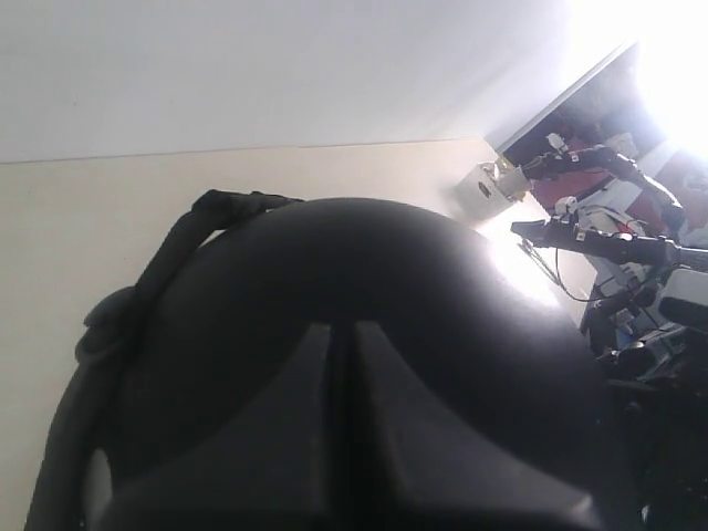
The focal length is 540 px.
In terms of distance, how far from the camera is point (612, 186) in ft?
9.51

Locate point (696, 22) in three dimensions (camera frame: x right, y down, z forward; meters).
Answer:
(1.455, -0.919, 2.318)

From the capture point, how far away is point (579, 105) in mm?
3421

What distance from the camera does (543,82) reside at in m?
1.79

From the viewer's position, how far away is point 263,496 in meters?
0.05

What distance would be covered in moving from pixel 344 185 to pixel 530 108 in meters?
1.29

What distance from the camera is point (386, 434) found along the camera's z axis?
7.4 cm

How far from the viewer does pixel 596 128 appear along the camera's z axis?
3614 mm

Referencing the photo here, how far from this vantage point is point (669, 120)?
2997mm

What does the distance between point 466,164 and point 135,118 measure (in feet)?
3.78

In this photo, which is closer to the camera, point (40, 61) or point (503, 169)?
point (40, 61)

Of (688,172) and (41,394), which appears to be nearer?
(41,394)

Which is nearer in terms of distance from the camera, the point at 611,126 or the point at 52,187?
the point at 52,187

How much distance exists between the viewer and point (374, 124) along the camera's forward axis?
1.12 metres

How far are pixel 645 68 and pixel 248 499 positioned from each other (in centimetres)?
348.6

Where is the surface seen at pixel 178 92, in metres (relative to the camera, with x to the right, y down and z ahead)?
(-0.202, -0.172, 0.638)

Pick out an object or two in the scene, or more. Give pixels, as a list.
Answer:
- black helmet [365, 249]

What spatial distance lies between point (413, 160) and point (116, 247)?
874 mm
